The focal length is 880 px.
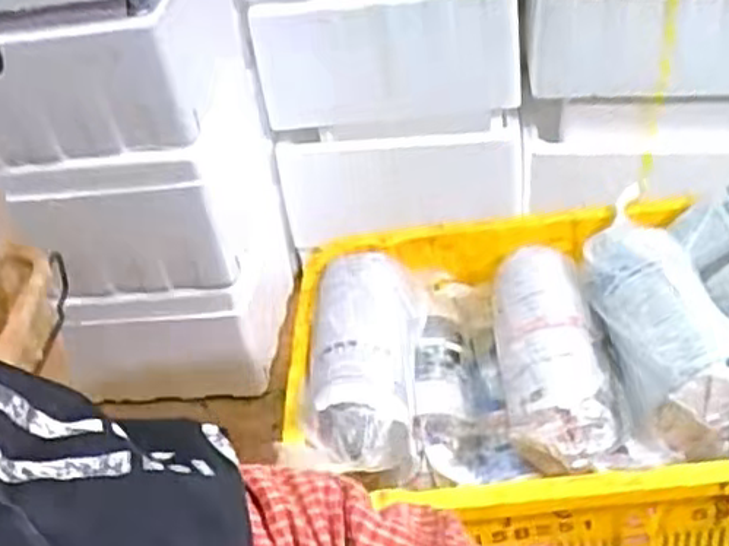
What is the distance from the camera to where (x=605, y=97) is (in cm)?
177.0

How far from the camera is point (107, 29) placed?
1.573 meters

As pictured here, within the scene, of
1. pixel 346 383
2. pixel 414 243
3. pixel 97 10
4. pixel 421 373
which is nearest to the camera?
pixel 346 383

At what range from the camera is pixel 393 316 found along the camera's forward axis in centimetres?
99.2

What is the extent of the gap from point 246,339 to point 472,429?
3.438 ft

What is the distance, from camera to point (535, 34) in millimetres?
1614

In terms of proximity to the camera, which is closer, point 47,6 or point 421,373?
point 421,373

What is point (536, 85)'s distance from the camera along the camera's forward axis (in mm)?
1729

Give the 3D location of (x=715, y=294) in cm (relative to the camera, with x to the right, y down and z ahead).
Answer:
(38.5, 2.3, 95.0)

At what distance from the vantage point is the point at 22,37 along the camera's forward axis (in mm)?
1655

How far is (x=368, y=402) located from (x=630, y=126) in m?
1.194

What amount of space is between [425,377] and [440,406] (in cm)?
5.0

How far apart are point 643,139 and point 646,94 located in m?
0.127

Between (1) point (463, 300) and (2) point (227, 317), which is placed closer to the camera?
(1) point (463, 300)

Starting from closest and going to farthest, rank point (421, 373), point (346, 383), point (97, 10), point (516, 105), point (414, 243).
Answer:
point (346, 383) → point (421, 373) → point (414, 243) → point (97, 10) → point (516, 105)

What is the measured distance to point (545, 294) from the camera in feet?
3.239

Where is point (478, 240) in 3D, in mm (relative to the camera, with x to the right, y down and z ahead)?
(146, -42, 1117)

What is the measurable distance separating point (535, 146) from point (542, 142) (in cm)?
1.8

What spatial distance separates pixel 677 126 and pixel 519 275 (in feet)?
3.253

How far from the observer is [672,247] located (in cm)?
99.9

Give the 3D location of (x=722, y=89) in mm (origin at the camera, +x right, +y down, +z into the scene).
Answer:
(721, -369, 1739)

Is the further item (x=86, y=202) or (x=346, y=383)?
(x=86, y=202)

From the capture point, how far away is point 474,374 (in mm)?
1033
